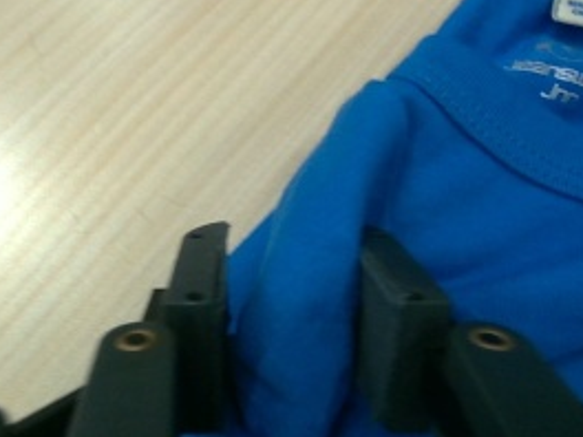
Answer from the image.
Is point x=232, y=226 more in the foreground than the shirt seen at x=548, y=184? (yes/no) no
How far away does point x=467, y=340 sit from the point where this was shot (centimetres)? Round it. 7 cm
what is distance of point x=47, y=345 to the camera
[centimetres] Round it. 13 cm
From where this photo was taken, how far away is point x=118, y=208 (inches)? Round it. 6 in
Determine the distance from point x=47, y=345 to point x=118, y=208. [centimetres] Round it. 5 cm
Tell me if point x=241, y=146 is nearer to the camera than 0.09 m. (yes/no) no
